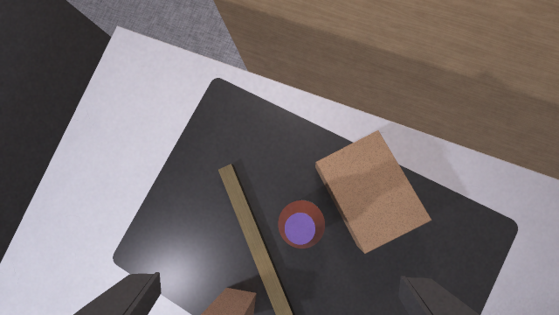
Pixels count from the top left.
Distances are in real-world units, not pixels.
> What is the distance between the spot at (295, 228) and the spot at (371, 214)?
0.137 metres
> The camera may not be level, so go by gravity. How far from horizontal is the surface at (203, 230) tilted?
0 deg
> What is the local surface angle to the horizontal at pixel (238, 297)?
90 deg
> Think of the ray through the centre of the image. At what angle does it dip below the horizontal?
80 deg
